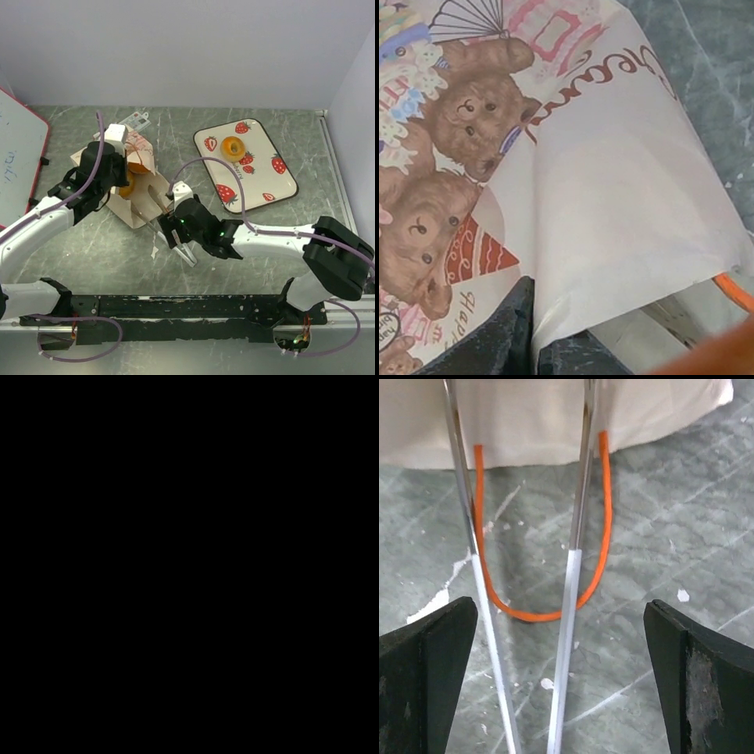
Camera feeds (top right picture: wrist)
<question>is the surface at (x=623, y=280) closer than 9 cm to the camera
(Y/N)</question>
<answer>N.</answer>
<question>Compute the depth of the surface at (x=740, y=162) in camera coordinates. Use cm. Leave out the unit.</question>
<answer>35.2</answer>
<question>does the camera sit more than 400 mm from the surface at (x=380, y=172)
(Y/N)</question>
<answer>N.</answer>
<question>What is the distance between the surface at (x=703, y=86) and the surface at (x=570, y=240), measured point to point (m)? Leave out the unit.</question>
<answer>0.263</answer>
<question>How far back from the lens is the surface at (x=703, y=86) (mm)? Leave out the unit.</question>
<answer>366</answer>
